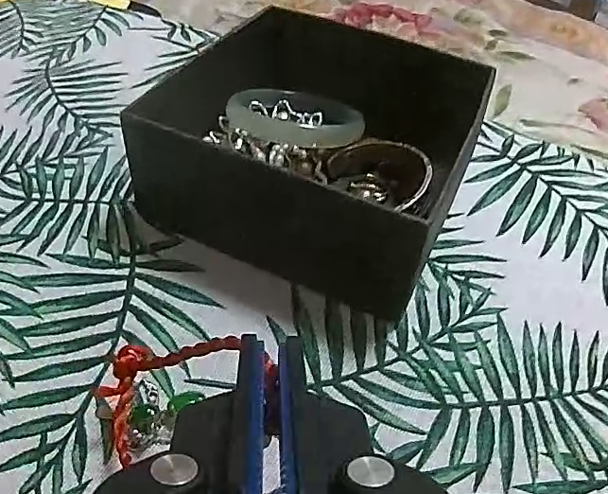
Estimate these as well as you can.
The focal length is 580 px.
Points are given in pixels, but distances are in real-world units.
how far between pixel [351, 8] and pixel [42, 362]
Answer:
roughly 112.0 cm
What's the as-the-crow-flies distance from pixel [321, 321] to pixel [567, 487]?
Answer:
11.5 cm
pixel [200, 368] or pixel [582, 305] nearer to camera
Answer:
That's pixel [200, 368].
